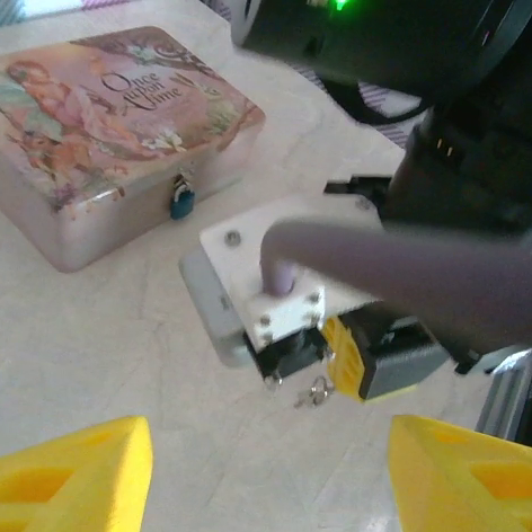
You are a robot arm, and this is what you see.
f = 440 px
Prompt: Relative to the gripper, how far over to the left or right is the pink picture-printed rectangular tin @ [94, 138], in m?
Response: left: 0.141 m

Prompt: In the wrist cam view, is the pink picture-printed rectangular tin up or down from where the gripper points, and by how much, in m?
Response: up: 0.013 m

Prompt: What's the remaining forward stroke to the pink picture-printed rectangular tin, in m?
Response: about 0.304 m

